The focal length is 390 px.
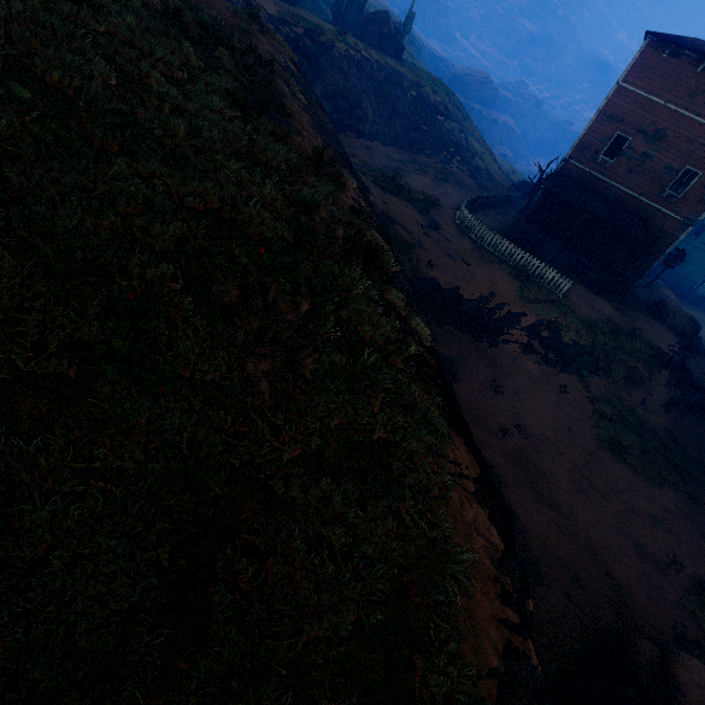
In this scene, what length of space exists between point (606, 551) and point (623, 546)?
0.89 meters

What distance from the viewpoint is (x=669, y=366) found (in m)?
21.7

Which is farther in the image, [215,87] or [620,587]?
[620,587]

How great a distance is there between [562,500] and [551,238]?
1895 cm

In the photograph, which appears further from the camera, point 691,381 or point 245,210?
point 691,381

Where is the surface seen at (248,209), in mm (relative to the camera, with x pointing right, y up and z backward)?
(-1355, 1864, -5062)

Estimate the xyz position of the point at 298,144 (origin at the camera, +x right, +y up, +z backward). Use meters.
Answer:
(-1.31, 5.00, -9.42)

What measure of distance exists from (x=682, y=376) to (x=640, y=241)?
324 inches

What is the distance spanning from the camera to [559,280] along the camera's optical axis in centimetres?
2144

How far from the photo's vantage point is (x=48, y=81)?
4737 mm

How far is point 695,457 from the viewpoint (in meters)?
18.2

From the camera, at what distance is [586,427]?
644 inches

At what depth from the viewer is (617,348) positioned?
20.7 metres

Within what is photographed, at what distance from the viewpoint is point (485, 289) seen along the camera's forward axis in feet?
62.3

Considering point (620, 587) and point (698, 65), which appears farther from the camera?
point (698, 65)

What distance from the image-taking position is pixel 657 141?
858 inches

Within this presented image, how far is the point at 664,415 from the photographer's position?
1965 centimetres

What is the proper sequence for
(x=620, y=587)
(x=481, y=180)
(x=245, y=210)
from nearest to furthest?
(x=245, y=210)
(x=620, y=587)
(x=481, y=180)

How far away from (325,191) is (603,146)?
75.5 ft

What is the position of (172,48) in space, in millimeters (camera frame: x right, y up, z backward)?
(-3663, 6173, -7979)

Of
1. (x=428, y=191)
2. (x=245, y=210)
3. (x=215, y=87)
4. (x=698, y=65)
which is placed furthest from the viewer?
(x=428, y=191)

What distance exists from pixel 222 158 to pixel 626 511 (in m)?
15.9

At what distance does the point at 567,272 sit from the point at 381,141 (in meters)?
19.0
